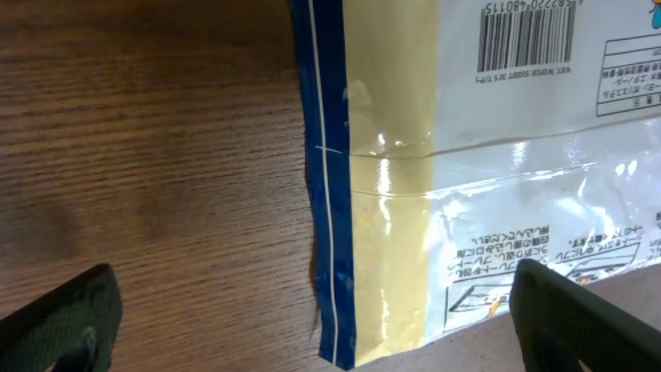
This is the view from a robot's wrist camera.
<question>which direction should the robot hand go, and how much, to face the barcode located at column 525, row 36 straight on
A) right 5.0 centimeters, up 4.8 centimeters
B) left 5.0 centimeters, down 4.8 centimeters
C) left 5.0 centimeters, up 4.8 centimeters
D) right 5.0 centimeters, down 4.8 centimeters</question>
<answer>A) right 5.0 centimeters, up 4.8 centimeters</answer>
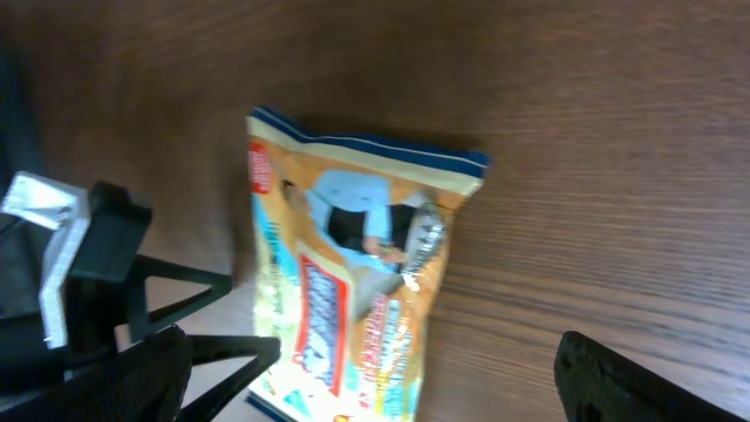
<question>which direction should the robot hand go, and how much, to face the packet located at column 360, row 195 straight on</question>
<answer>left 0.6 centimeters, up 0.3 centimeters</answer>
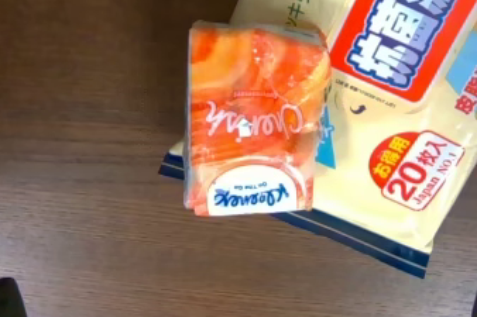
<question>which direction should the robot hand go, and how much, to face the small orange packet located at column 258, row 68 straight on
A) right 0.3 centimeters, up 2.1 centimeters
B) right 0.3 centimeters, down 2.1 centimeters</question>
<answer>A) right 0.3 centimeters, up 2.1 centimeters</answer>
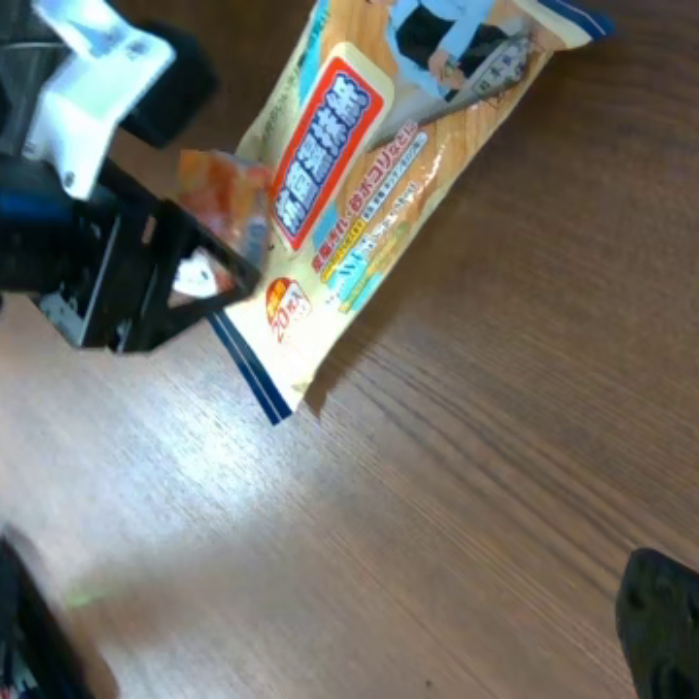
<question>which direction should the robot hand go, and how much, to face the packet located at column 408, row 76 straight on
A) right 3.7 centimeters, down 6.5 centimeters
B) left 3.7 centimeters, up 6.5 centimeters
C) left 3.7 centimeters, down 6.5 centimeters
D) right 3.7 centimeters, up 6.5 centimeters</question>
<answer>D) right 3.7 centimeters, up 6.5 centimeters</answer>
